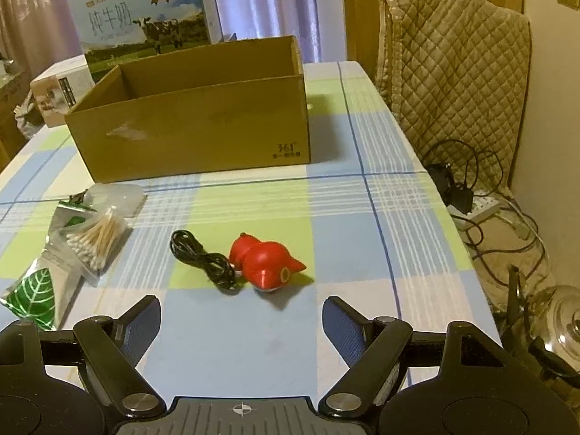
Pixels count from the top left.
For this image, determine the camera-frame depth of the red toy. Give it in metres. 0.297 m
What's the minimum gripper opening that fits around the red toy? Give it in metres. 0.044 m
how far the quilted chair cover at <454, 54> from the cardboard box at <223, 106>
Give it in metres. 0.608 m
